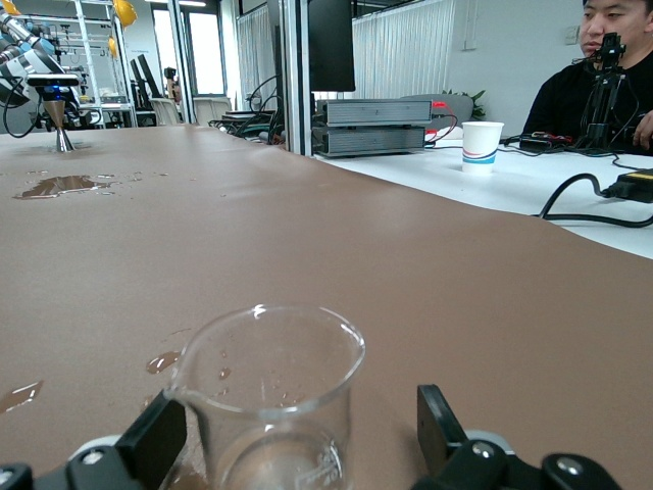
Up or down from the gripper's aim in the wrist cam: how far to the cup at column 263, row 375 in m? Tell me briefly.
0.001 m up relative to the gripper axis.

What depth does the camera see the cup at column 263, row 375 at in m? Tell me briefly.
The camera is 0.176 m from the cup at column 263, row 375.

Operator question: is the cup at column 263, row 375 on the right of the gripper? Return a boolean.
false

